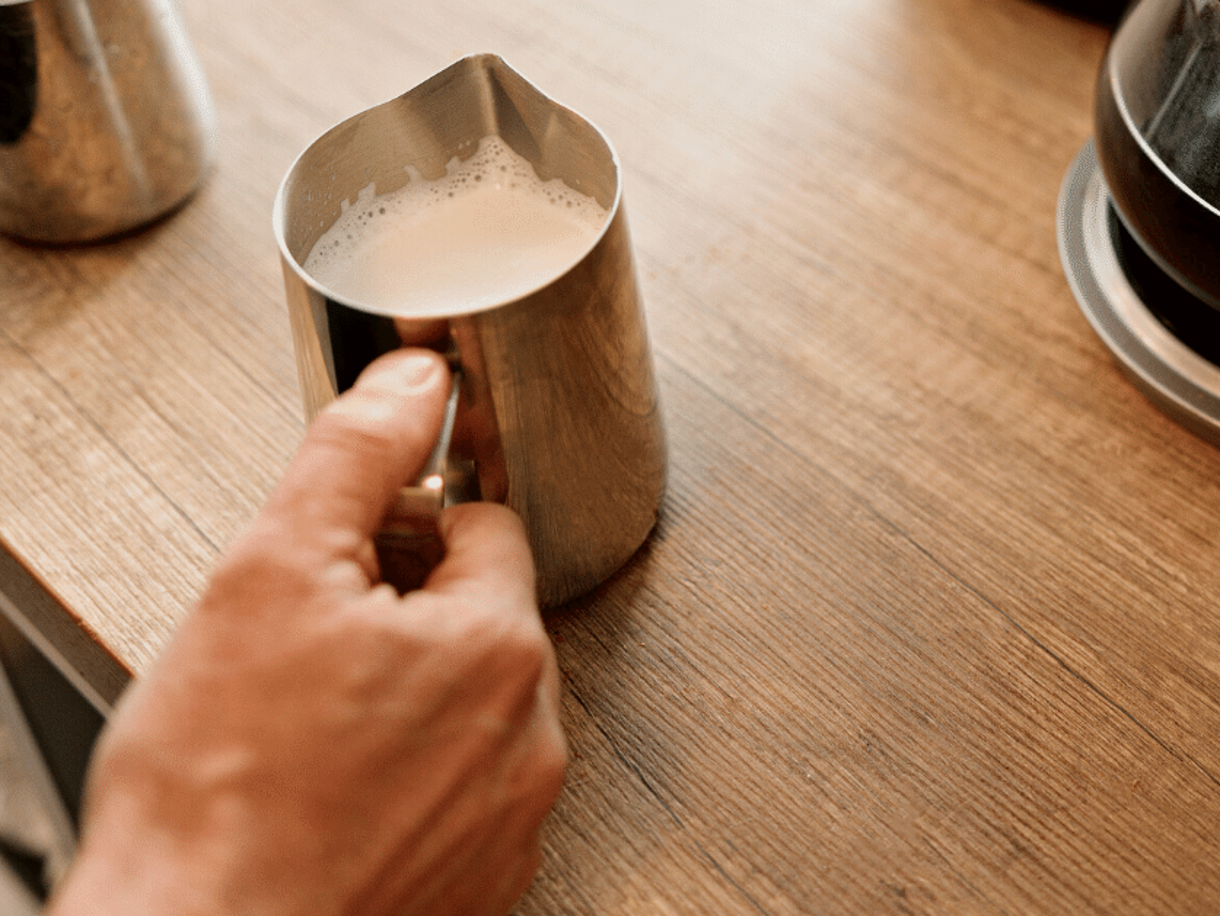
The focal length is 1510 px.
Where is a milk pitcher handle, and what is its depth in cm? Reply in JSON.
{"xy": [424, 506], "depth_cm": 31.3}
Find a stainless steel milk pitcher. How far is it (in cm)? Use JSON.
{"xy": [505, 355], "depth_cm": 30.7}
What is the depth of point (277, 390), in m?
0.425
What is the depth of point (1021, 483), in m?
0.393
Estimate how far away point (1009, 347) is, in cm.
42.1
